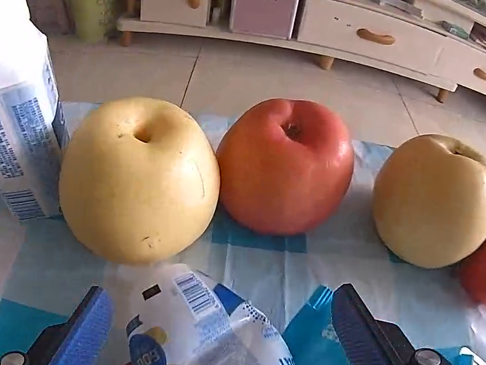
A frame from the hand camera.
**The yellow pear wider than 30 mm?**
Yes.

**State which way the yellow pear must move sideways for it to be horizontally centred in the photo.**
Right.

